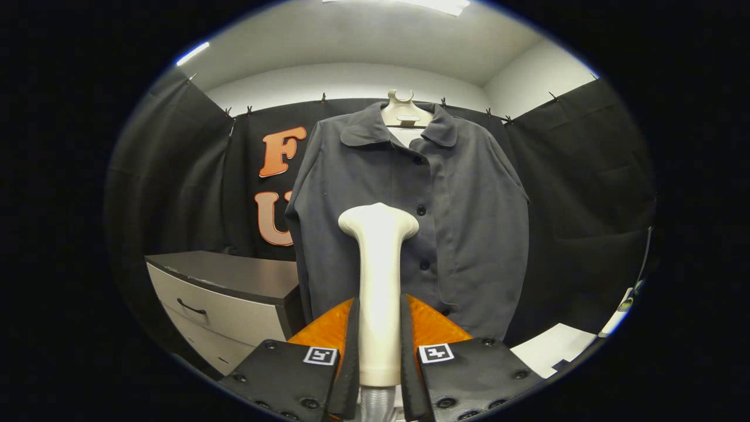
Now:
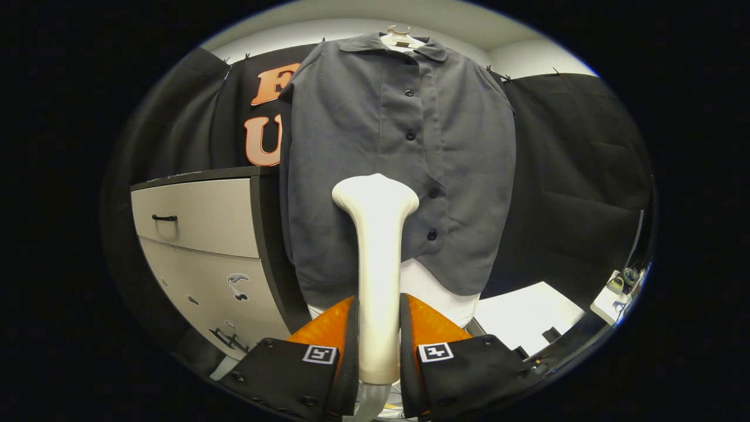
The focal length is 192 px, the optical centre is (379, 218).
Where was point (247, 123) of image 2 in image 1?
[257, 197]
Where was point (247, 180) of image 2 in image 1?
[272, 310]
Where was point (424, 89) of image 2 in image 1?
[436, 200]
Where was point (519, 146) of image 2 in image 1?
[527, 197]
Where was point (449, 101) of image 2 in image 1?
[462, 209]
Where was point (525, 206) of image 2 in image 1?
[540, 257]
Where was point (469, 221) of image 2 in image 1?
[480, 326]
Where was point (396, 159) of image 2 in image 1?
[412, 290]
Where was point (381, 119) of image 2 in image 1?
hidden
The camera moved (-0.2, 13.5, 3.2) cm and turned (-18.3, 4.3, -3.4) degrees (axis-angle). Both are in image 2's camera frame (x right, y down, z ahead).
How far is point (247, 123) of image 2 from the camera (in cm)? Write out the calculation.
Match in image 1: (257, 197)
Lens distortion: too large to triangulate
Estimated depth ~ 67.9 cm
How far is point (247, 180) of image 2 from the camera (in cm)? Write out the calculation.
Match in image 1: (272, 310)
Lens distortion: too large to triangulate
Estimated depth ~ 22.1 cm
